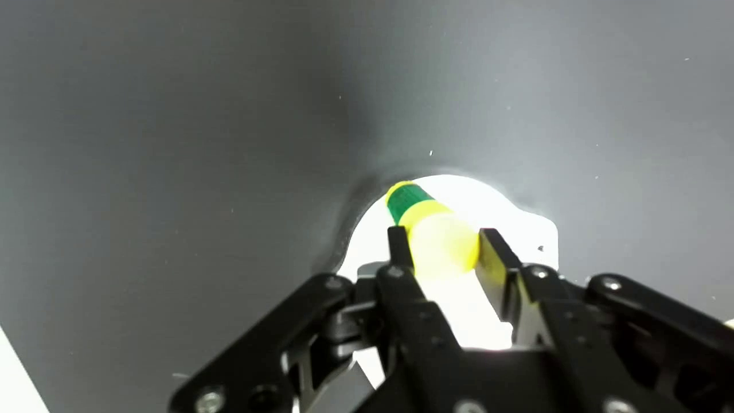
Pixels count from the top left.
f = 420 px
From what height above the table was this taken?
It's 326 mm up.
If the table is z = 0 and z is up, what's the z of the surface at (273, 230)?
It's 0 mm up.
